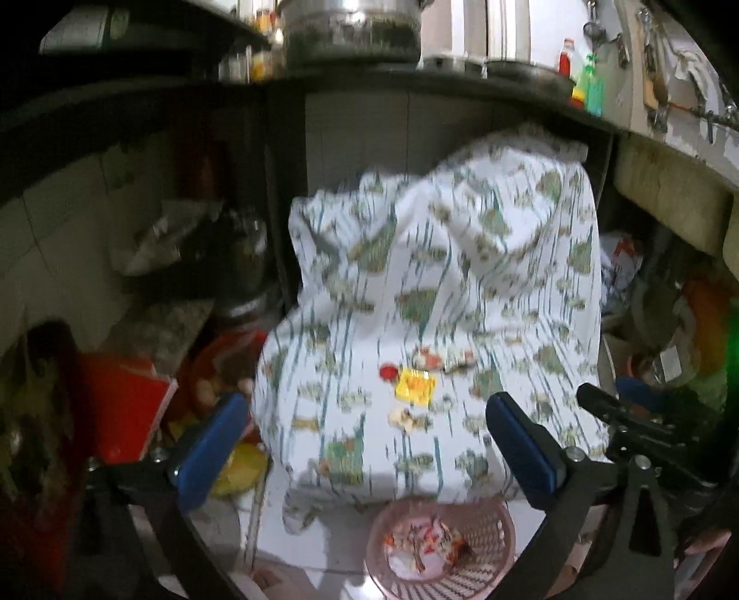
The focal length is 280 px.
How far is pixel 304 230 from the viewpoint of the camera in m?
0.579

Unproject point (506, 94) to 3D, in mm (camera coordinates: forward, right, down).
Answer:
(370, 265, -410)

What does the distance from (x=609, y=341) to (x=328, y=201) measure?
867 mm

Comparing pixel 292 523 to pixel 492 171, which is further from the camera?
pixel 492 171

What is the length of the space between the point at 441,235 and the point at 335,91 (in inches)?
23.12

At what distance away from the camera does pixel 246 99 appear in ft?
1.322

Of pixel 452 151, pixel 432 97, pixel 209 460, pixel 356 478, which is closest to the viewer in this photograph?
pixel 209 460

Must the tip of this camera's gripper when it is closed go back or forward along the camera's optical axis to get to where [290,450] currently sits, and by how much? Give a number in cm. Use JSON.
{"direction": "forward", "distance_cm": 20.7}

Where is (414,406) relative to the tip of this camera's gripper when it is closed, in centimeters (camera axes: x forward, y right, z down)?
(26.9, 7.1, 10.7)

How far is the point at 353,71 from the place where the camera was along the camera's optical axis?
332 mm

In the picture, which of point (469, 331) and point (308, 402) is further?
point (469, 331)

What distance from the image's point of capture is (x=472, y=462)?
12.73 inches

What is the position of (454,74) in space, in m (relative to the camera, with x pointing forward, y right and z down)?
(0.326, 0.143, -0.388)

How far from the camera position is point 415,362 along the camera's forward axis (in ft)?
1.494

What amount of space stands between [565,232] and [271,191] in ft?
2.052

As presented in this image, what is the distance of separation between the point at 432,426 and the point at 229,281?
19.29 inches

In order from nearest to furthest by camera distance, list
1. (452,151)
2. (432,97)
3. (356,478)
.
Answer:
(356,478) → (432,97) → (452,151)

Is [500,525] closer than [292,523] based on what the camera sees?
Yes

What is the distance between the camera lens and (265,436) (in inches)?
15.65

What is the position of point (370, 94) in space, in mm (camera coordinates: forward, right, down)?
(617, 8, -601)

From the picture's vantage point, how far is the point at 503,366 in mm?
454

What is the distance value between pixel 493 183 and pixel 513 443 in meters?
0.476

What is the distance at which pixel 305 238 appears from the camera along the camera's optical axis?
1.932ft

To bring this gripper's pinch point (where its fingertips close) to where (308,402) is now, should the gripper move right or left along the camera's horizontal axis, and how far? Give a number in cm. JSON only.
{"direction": "left", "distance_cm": 8.7}

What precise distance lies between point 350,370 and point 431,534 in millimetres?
430

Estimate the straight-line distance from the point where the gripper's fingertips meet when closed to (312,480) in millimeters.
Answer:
263

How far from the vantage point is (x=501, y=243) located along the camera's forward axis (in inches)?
15.62
